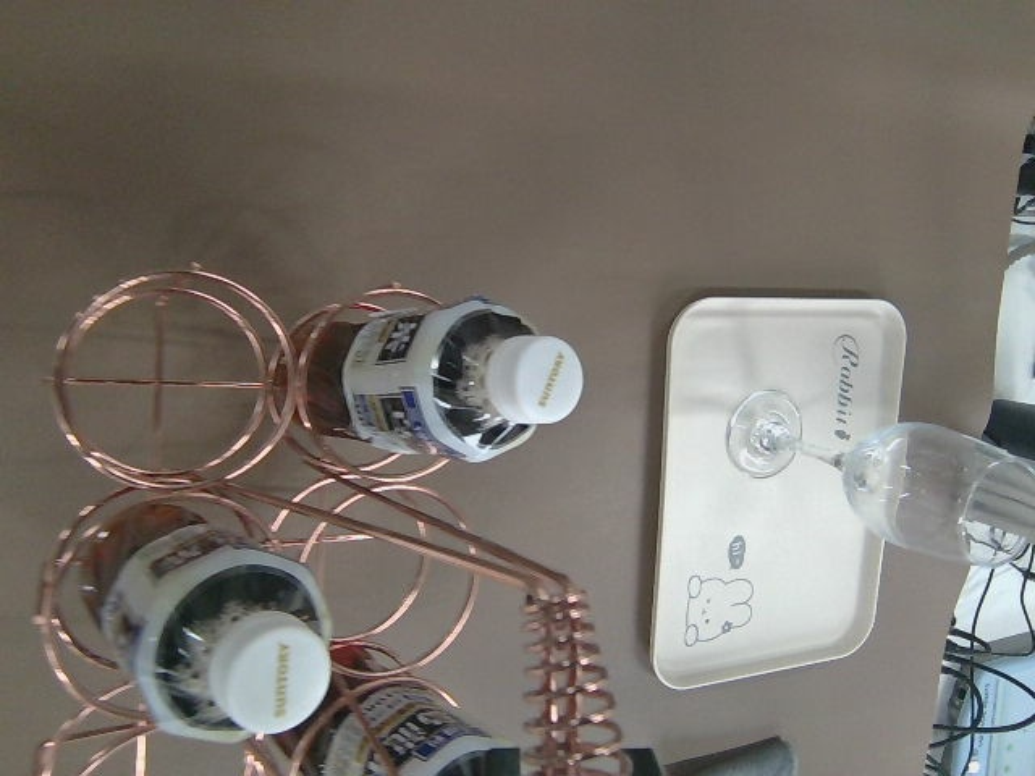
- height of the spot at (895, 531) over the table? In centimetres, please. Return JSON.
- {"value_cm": 15}
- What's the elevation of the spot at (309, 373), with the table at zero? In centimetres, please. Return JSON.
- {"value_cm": 7}
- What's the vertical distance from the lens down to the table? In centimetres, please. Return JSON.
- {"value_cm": 47}
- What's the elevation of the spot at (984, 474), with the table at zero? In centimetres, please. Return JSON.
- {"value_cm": 18}
